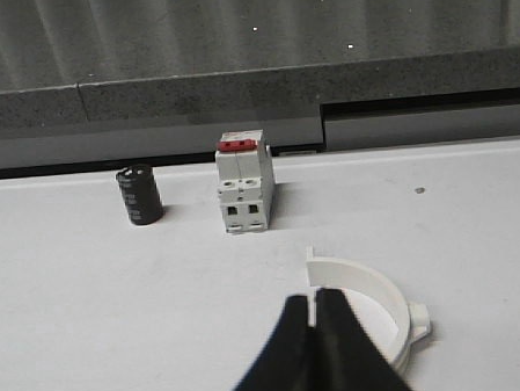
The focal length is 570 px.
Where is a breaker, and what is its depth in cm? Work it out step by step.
Location: (242, 152)
Edge pixels: (242, 131), (249, 232)
Span in the image = sqrt((249 - 242)**2 + (232 - 131)**2) = 101 px
Real span ~ 8.4 cm
Depth = focal length * real span / span in the image = 570 * 8.4 / 101 = 47.4 cm
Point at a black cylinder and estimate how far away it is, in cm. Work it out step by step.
Location: (137, 185)
Edge pixels: (131, 165), (150, 223)
Span in the image = sqrt((150 - 131)**2 + (223 - 165)**2) = 61 px
Real span ~ 5.2 cm
Depth = focal length * real span / span in the image = 570 * 5.2 / 61 = 48.6 cm
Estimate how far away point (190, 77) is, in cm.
54.1
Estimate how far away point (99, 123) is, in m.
0.579
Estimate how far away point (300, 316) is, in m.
0.101
